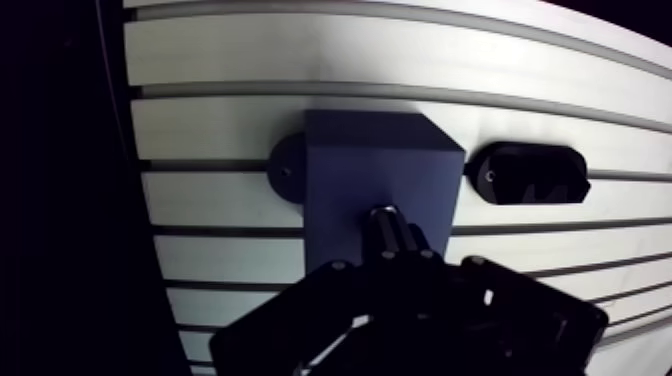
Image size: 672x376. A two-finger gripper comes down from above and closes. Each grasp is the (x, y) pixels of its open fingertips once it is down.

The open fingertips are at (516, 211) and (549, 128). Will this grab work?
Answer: Yes

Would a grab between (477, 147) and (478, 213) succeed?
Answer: No

